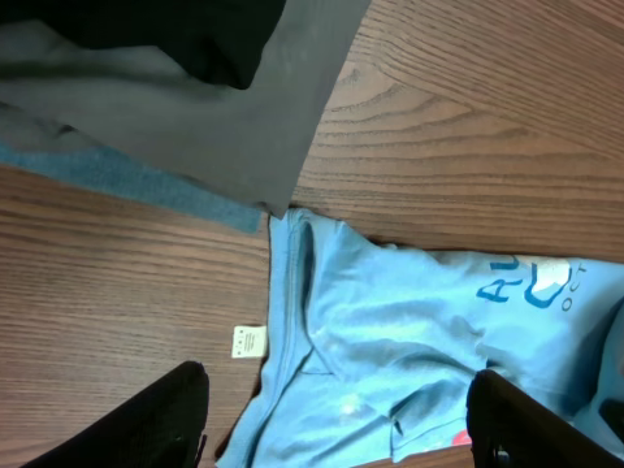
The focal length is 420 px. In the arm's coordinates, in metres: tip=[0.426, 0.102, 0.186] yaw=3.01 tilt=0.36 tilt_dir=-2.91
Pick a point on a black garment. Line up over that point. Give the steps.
Black garment: pixel (211, 33)
Going straight down, the gripper lands at: (245, 207)
Gap right in the picture ~ -0.016 m
Gap up in the picture ~ 0.082 m
Picture right, in the arm's axes = (cos(yaw), sin(yaw)) = (cos(3.01), sin(3.01)) = (-0.991, 0.131)
Picture up, in the arm's axes = (-sin(yaw), cos(yaw)) = (-0.131, -0.991)
Move = gap right * picture right + gap up * picture up = -0.016 * (-0.991, 0.131) + 0.082 * (-0.131, -0.991) = (0.005, -0.083) m
New position = tip + move = (0.426, 0.102) + (0.005, -0.083) = (0.431, 0.019) m
Length of the move = sqrt(0.005**2 + (-0.083)**2) = 0.083 m
Lined up before moving (within 0.02 m)? 0.083 >= 0.02, so no
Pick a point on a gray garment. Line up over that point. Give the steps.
Gray garment: pixel (225, 135)
Going straight down, the gripper lands at: (245, 207)
Gap right in the picture ~ -0.011 m
Gap up in the picture ~ 0.043 m
Picture right, in the arm's axes = (cos(yaw), sin(yaw)) = (cos(3.01), sin(3.01)) = (-0.991, 0.131)
Picture up, in the arm's axes = (-sin(yaw), cos(yaw)) = (-0.131, -0.991)
Move = gap right * picture right + gap up * picture up = -0.011 * (-0.991, 0.131) + 0.043 * (-0.131, -0.991) = (0.005, -0.044) m
New position = tip + move = (0.426, 0.102) + (0.005, -0.044) = (0.431, 0.058) m
Length of the move = sqrt(0.005**2 + (-0.044)**2) = 0.044 m
Lined up before moving (within 0.02 m)? 0.044 >= 0.02, so no
